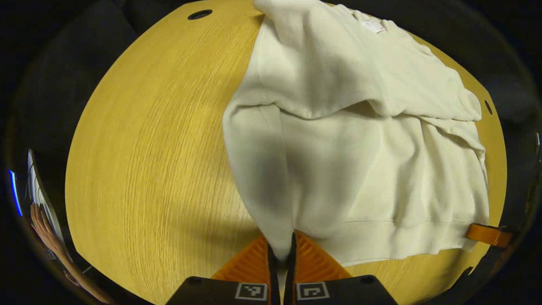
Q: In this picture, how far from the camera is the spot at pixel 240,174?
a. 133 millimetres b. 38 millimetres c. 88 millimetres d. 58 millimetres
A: a
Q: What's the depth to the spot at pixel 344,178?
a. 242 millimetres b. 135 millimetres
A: b
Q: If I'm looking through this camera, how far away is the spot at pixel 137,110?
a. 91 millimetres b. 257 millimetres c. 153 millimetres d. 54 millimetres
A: c
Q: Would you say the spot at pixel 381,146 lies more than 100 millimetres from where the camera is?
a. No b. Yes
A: b
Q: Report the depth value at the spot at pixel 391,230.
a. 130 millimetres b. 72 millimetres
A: a
